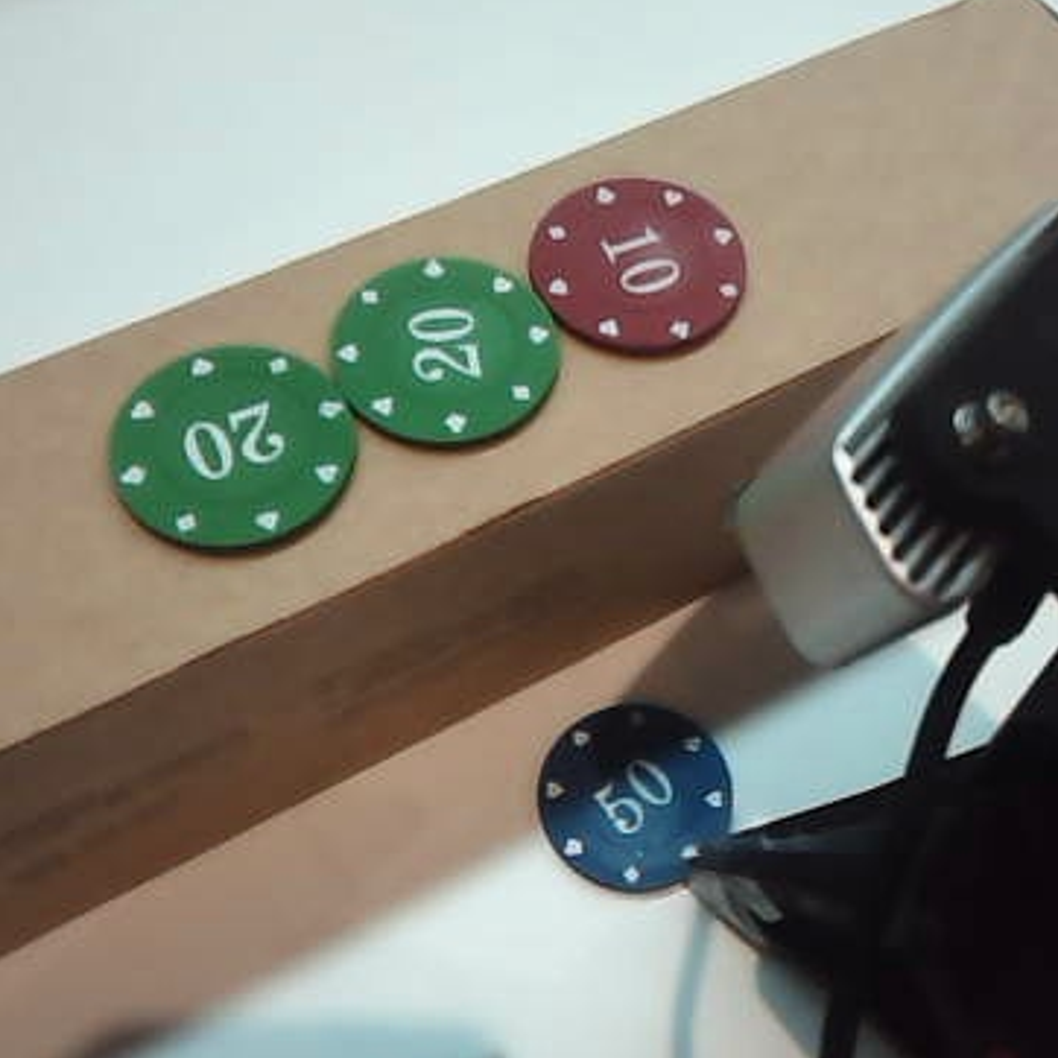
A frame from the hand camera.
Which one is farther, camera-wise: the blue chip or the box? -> Probably the blue chip.
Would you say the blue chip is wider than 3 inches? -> No
